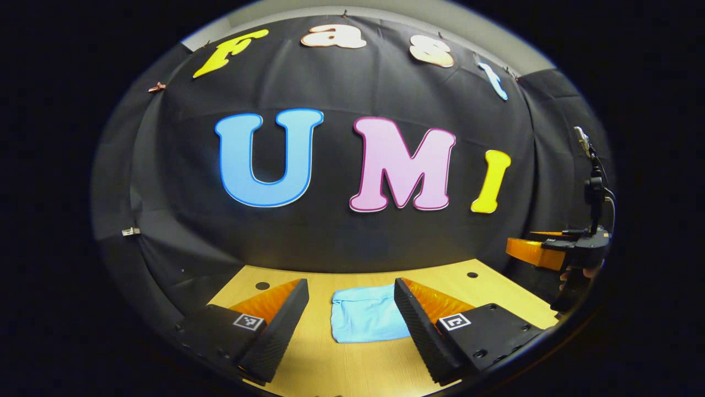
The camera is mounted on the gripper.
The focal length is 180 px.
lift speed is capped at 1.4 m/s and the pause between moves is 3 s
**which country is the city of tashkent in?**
tashkent is in uzbekistan.

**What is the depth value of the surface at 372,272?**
63 cm.

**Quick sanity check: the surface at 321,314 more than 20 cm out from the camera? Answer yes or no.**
Yes

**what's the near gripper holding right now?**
it isn't holding anything, there's just empty space between its fingers.

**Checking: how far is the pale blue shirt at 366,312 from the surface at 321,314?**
13 cm

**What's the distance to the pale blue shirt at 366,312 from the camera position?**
42 cm or so.

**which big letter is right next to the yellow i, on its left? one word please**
m

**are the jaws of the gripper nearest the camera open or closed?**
open

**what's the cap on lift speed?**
1.4 m/s

